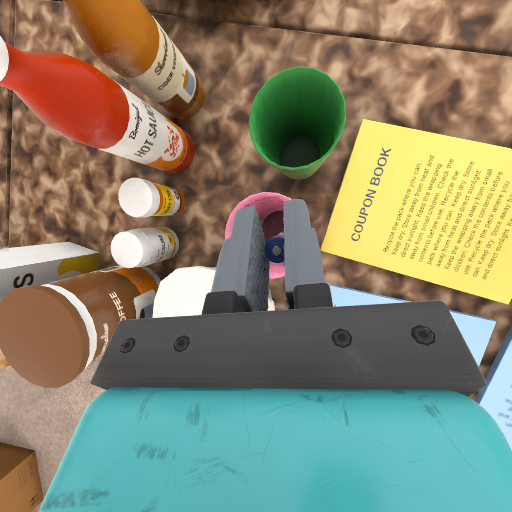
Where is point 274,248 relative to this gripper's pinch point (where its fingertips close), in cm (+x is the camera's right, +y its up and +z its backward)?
(-0.1, -0.9, 0.6)

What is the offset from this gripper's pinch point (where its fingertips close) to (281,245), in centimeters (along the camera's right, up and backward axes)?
(0.2, -0.8, 0.5)

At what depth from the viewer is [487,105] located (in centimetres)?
26.1

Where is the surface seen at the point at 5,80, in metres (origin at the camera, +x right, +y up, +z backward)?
(-0.149, 0.104, -0.144)

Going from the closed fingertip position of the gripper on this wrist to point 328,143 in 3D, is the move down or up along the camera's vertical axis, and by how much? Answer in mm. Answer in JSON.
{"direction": "up", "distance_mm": 101}

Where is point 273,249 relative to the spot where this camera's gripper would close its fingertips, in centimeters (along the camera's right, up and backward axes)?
(-0.2, -1.0, 0.6)

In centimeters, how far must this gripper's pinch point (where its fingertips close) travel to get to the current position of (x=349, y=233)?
20.1

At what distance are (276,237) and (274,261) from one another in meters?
0.013

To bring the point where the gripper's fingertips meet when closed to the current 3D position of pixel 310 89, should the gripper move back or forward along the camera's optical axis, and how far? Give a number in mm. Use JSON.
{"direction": "forward", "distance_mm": 77}

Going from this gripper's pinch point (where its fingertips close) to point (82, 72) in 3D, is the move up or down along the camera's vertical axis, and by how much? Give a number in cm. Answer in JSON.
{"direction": "up", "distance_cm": 11.7}

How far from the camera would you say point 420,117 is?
27.5cm

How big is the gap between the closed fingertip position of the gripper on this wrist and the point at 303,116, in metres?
0.187

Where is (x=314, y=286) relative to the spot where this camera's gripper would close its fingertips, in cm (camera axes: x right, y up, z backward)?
(0.8, -2.3, 5.3)

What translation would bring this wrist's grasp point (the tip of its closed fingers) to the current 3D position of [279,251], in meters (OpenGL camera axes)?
(0.001, -0.011, 0.006)

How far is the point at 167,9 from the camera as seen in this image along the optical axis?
31.2cm

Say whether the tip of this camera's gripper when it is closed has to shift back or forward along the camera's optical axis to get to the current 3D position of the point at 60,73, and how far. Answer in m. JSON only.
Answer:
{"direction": "forward", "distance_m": 0.032}

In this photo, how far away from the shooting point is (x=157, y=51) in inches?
8.74

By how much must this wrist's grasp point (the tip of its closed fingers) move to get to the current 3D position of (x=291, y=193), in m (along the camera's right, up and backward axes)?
(0.036, 0.068, -0.186)
